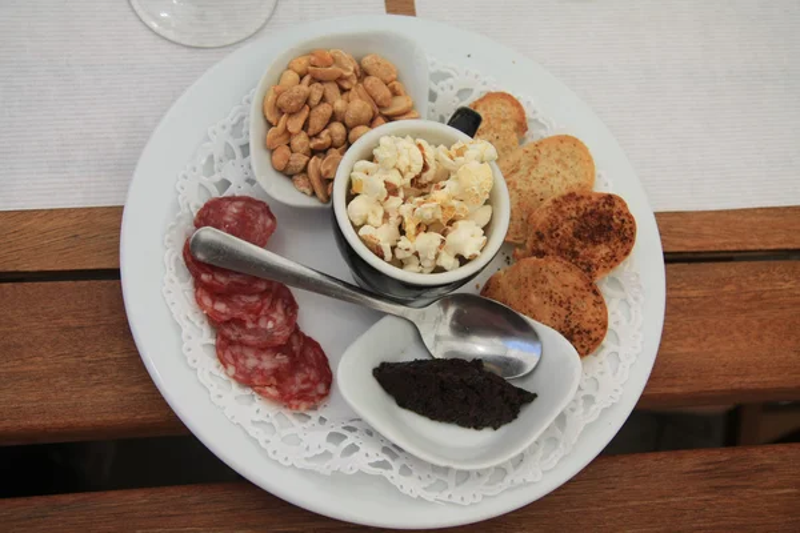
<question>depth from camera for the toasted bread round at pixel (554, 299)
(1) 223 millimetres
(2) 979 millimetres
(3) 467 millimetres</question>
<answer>(3) 467 millimetres</answer>
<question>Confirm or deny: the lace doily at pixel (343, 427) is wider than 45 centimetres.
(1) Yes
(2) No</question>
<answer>(2) No</answer>
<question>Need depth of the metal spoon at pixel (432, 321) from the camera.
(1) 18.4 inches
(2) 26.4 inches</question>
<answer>(1) 18.4 inches</answer>
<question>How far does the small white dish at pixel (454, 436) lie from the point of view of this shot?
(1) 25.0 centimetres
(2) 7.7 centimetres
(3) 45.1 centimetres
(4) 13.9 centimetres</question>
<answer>(3) 45.1 centimetres</answer>
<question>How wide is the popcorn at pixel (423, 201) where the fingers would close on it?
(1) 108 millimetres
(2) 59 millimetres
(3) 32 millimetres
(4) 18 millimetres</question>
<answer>(2) 59 millimetres</answer>
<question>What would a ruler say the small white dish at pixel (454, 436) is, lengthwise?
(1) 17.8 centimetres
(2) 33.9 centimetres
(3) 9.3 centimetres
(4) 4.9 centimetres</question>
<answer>(3) 9.3 centimetres</answer>
